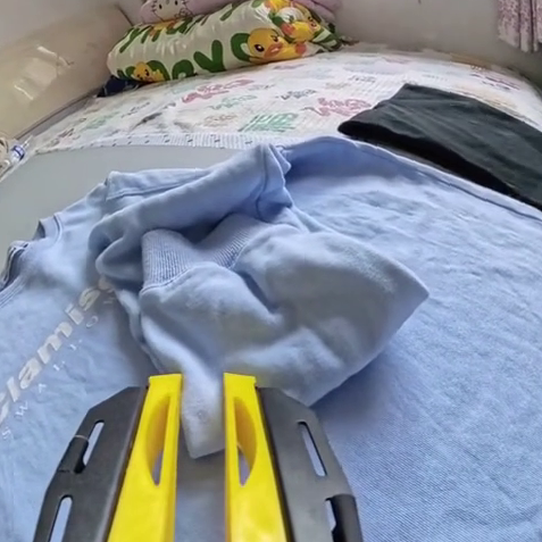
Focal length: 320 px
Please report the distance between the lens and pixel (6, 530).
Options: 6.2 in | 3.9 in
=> 6.2 in
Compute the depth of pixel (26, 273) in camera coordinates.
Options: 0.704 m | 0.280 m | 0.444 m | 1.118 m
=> 0.444 m
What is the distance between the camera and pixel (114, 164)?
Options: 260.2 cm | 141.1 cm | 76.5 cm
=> 76.5 cm
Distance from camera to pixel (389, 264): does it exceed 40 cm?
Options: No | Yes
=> No
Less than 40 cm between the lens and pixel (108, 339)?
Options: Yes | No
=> Yes
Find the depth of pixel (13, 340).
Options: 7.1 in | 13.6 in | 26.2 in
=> 13.6 in
